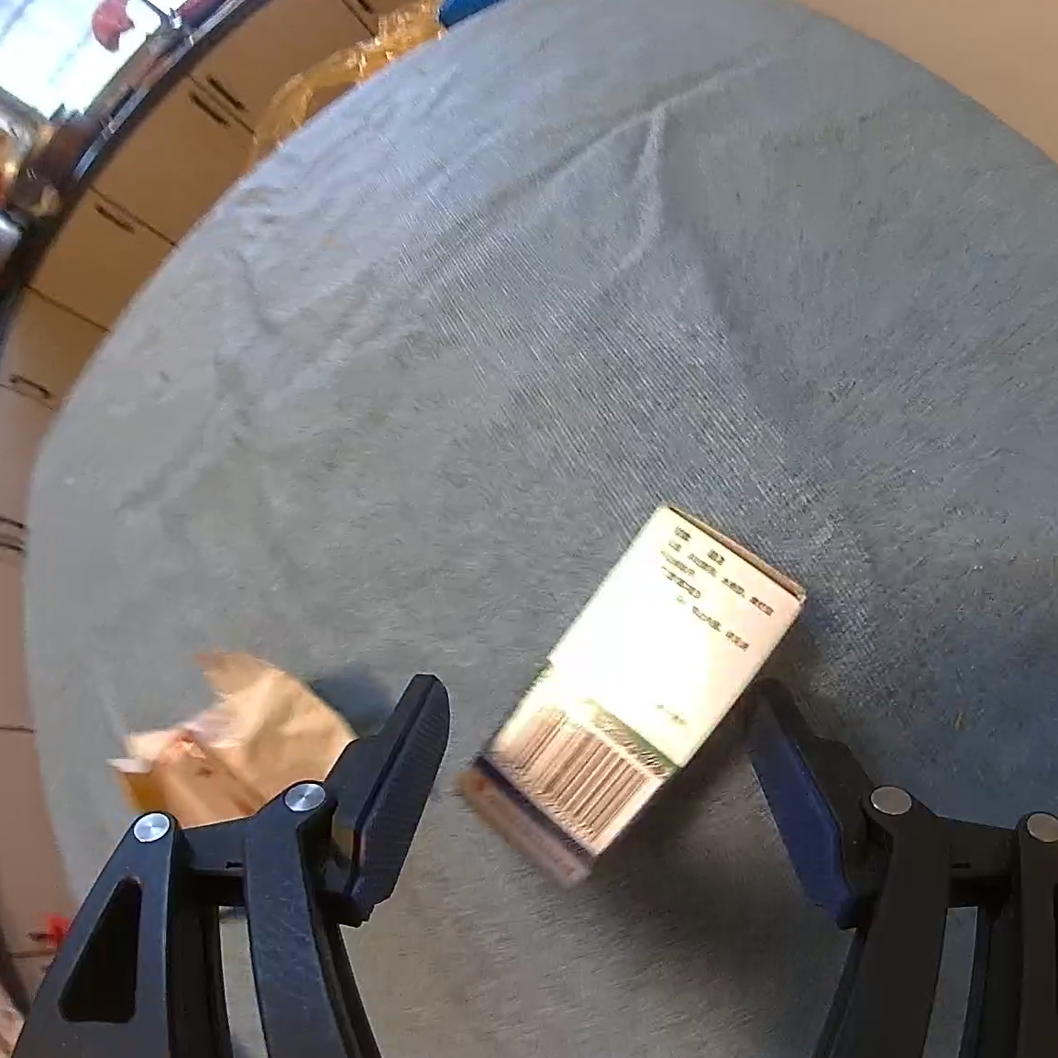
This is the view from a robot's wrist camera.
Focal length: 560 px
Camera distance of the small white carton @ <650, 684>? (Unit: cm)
10.8
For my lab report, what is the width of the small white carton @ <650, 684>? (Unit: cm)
3.6
